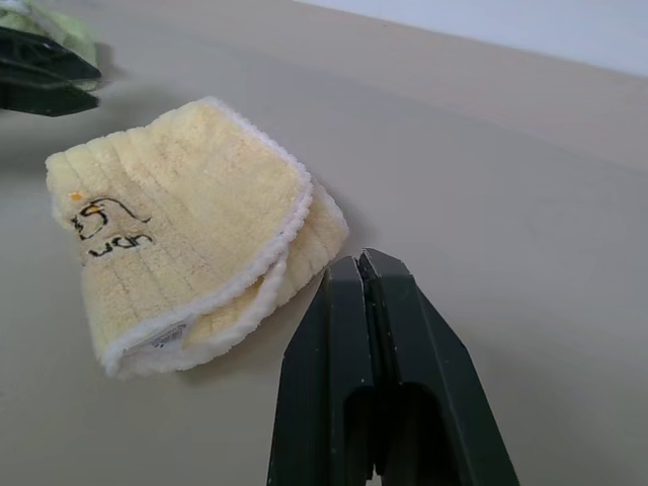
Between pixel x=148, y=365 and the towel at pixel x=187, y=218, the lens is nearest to pixel x=148, y=365.
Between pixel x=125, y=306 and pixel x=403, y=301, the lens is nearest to pixel x=403, y=301.
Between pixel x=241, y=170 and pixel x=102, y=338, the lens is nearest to pixel x=102, y=338.
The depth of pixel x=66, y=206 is 7.9 inches.
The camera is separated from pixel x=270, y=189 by 7.8 inches.
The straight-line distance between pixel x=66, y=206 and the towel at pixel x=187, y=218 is 2.5 inches.
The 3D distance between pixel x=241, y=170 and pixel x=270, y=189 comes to 1.0 inches.
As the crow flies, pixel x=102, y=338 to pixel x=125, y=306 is 0.6 inches.
